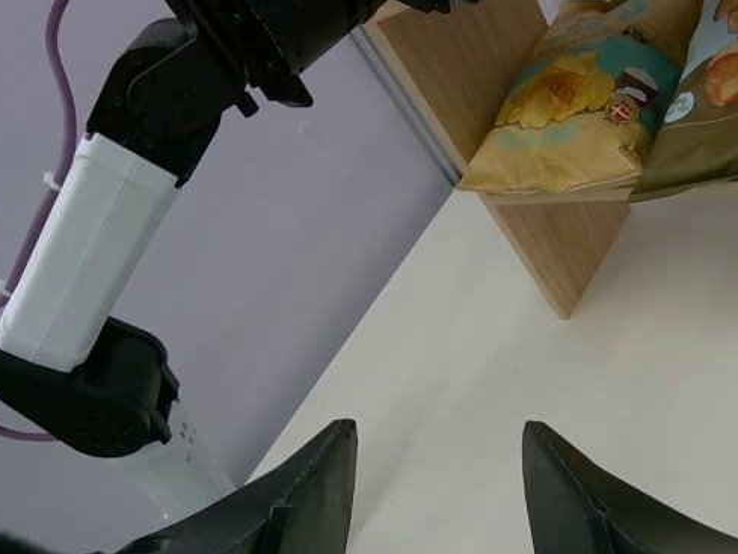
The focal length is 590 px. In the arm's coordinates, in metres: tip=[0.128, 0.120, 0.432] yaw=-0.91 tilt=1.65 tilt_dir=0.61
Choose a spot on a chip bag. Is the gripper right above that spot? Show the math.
Chip bag: pixel (580, 116)
Going straight down, the gripper lands: below the image
Error right in the image: about 0.052 m
Error up in the image: about 0.409 m
Image right, in the arm's axes = (cos(yaw), sin(yaw)) = (cos(-0.91), sin(-0.91)) = (0.614, -0.790)
Image up, in the arm's axes = (-sin(yaw), cos(yaw)) = (0.790, 0.614)
Move = error right * image right + error up * image up = 0.052 * (0.614, -0.790) + 0.409 * (0.790, 0.614) = (0.355, 0.210) m
New position = tip + move = (0.128, 0.120) + (0.355, 0.210) = (0.483, 0.330) m
Distance to move = sqrt(0.355^2 + 0.210^2) = 0.412 m
Lined up (within 0.02 m)? 0.412 >= 0.02, so no
